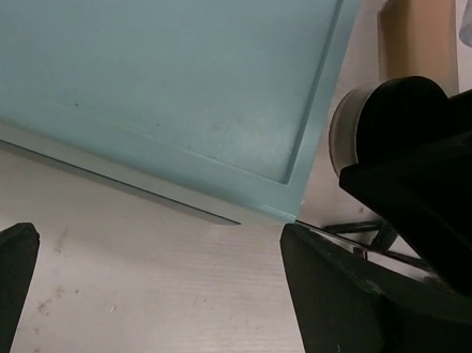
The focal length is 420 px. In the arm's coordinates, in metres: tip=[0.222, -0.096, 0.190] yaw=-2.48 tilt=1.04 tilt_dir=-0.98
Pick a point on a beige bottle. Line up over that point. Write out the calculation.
Beige bottle: at (417, 31)
Where the gripper would land: (146, 241)
Offset right in the image ≈ 0.157 m
Offset up in the image ≈ 0.122 m
Image right, in the arm's axes = (cos(yaw), sin(yaw)) = (cos(-2.48), sin(-2.48)) = (-0.789, -0.614)
Image up, in the arm's axes = (-sin(yaw), cos(yaw)) = (0.614, -0.789)
Move = offset right · image right + offset up · image up = 0.157 · (-0.789, -0.614) + 0.122 · (0.614, -0.789) = (-0.049, -0.193) m
Target = tip + move = (0.222, -0.096) + (-0.049, -0.193) = (0.173, -0.289) m
Distance to move = √((-0.049)² + (-0.193)²) = 0.199 m
Lined up to begin with (within 0.02 m)? 0.199 ≥ 0.02, so no
